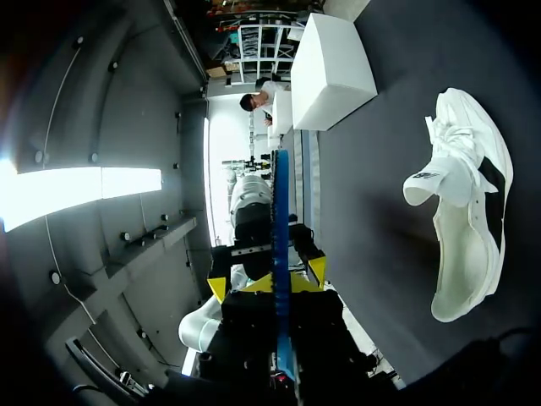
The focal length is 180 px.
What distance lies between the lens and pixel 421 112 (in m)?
0.217

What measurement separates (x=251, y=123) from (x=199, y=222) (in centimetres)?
299.5

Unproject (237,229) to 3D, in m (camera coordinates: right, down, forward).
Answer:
(-0.063, 0.029, 0.237)

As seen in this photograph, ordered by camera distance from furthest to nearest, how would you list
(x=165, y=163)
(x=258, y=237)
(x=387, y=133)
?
(x=165, y=163) → (x=387, y=133) → (x=258, y=237)

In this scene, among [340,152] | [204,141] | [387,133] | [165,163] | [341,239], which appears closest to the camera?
[387,133]

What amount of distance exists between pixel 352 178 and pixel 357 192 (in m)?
0.053

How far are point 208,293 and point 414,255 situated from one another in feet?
19.471

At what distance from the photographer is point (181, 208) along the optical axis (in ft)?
14.426

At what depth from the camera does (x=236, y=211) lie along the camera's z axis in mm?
303

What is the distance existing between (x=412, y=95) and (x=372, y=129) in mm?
167

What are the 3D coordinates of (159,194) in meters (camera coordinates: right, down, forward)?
(-2.820, -0.321, 3.333)

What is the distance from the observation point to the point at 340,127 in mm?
565

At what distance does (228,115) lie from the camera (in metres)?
4.194

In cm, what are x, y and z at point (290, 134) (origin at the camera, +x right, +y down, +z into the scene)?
(6.4, -65.6, 147.9)

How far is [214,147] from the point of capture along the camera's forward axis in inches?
169.98

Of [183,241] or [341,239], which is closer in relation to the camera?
[341,239]

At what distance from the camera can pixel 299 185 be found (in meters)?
1.282

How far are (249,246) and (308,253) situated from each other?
0.081 metres

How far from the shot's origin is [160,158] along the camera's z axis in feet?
10.862

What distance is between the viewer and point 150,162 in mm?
2954

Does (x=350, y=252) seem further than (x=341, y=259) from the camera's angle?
No

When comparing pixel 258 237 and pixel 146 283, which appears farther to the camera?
pixel 146 283

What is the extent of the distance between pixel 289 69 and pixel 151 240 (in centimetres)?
508.5
